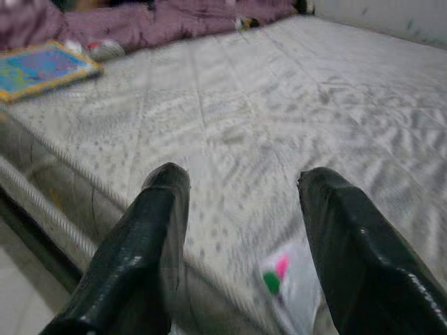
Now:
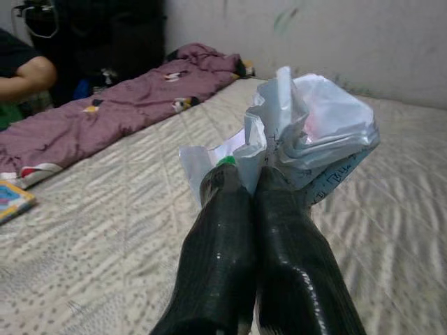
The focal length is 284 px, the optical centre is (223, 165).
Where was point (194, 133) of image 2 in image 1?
[259, 49]
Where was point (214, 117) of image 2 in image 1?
[277, 40]
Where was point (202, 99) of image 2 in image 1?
[262, 23]
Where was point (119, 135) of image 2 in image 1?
[180, 35]
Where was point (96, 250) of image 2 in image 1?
[173, 117]
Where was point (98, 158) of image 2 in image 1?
[160, 51]
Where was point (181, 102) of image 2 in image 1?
[242, 20]
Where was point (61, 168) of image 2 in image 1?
[123, 52]
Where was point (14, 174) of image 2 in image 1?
[79, 45]
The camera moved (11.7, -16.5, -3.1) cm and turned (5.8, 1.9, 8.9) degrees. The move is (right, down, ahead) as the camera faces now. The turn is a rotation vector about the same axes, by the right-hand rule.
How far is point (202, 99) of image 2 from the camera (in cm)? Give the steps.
In image 1: (262, 23)
Lens distortion: small
With the camera's turn undone = (262, 23) rotated by (-5.8, -1.9, -8.9) degrees = (232, 54)
Parallax in y = 54 - 99 = -45 px
Pixels from centre = 54 - 165 = -111 px
Depth = (focal length * move down - pixels from centre * move ahead) / parallax = (284 * (-16.5) - (-111) * (-3.1)) / (-45) = (-4686 - 344.1) / (-45) = -5030.1 / (-45) = 111.8 cm
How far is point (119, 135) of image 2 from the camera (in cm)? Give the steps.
In image 1: (180, 35)
Lens distortion: small
With the camera's turn undone = (180, 35) rotated by (-5.8, -1.9, -8.9) degrees = (155, 76)
Parallax in y = 76 - 135 = -59 px
Pixels from centre = 76 - 165 = -89 px
Depth = (focal length * move down - pixels from centre * move ahead) / parallax = (284 * (-16.5) - (-89) * (-3.1)) / (-59) = (-4686 - 275.9) / (-59) = -4961.9 / (-59) = 84.1 cm
